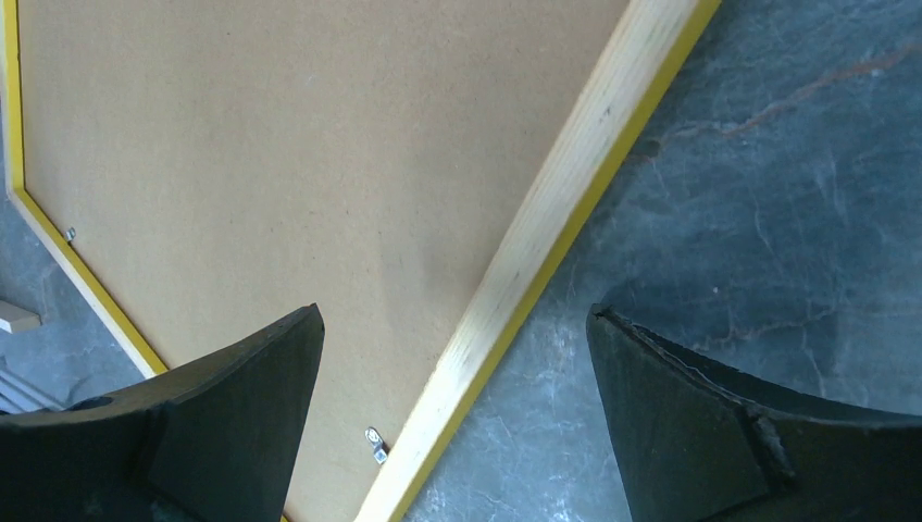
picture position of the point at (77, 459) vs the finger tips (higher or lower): lower
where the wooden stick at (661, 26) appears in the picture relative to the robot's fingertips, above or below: above
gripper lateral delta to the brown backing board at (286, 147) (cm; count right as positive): -7.9
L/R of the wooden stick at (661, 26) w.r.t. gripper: right
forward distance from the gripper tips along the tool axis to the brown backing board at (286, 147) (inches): 3.9
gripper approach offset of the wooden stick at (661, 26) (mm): 44
